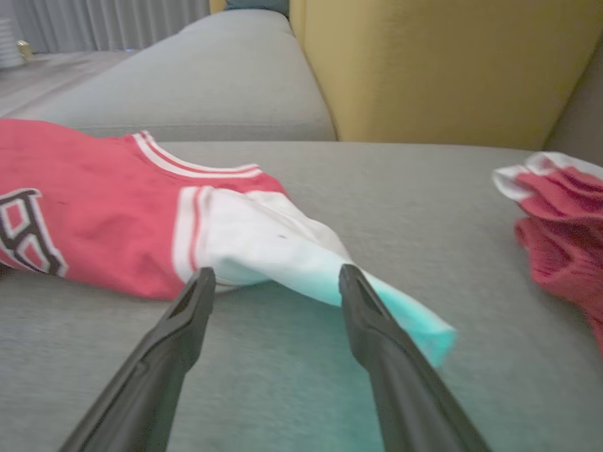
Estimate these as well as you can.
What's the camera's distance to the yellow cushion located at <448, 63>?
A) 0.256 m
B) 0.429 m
B
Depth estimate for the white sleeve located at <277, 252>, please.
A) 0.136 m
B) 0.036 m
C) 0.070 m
A
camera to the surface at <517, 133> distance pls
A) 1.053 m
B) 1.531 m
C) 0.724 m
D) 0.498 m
D
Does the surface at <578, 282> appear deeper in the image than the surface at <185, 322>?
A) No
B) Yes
B
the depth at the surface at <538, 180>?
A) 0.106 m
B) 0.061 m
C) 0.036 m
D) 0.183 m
D
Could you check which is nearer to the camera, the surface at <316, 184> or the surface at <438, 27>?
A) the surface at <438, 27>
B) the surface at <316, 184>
B
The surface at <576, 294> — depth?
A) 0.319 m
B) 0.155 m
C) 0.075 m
B
